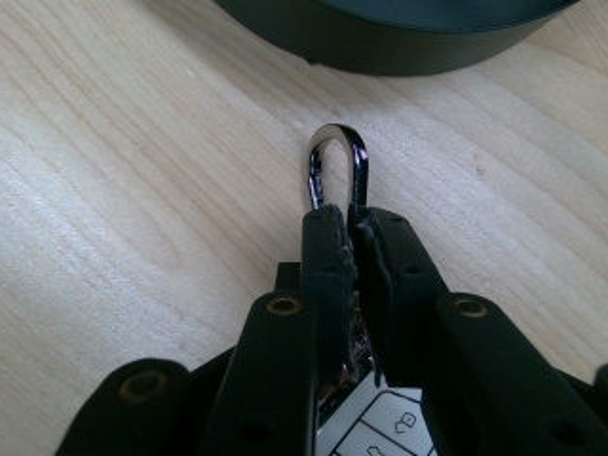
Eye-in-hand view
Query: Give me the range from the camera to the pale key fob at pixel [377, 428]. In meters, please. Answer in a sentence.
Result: In camera coordinates, the pale key fob at pixel [377, 428] has a depth of 0.092 meters.
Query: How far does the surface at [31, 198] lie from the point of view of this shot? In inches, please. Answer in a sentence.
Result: From the viewpoint of this photo, the surface at [31, 198] is 4.3 inches away.
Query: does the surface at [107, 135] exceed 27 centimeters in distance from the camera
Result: No.
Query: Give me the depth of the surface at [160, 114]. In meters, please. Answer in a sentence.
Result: The z-distance from the camera to the surface at [160, 114] is 0.113 meters.
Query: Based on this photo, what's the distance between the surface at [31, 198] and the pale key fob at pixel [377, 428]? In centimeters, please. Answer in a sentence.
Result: The estimated distance from the pale key fob at pixel [377, 428] to the surface at [31, 198] is 10.4 centimeters.
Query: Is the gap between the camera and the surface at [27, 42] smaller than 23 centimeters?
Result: Yes.
